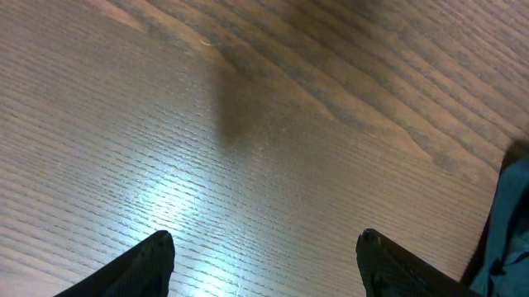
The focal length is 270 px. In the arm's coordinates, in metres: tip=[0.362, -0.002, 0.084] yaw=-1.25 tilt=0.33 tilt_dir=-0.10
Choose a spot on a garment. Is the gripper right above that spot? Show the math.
Garment: pixel (502, 279)
Spot straight below the gripper: (245, 177)
Error right in the picture ≈ 0.220 m
Error up in the picture ≈ -0.096 m
Picture right, in the arm's axes = (cos(yaw), sin(yaw)) = (cos(-1.25), sin(-1.25)) = (0.315, -0.949)
Picture up, in the arm's axes = (-sin(yaw), cos(yaw)) = (0.949, 0.315)
Move = error right × picture right + error up × picture up = 0.220 × (0.315, -0.949) + (-0.096) × (0.949, 0.315) = (-0.022, -0.239) m
Goal = tip + move = (0.362, -0.002) + (-0.022, -0.239) = (0.340, -0.241) m
Distance to move = √((-0.022)² + (-0.239)²) = 0.240 m
Lined up (within 0.02 m)? 0.240 ≥ 0.02, so no
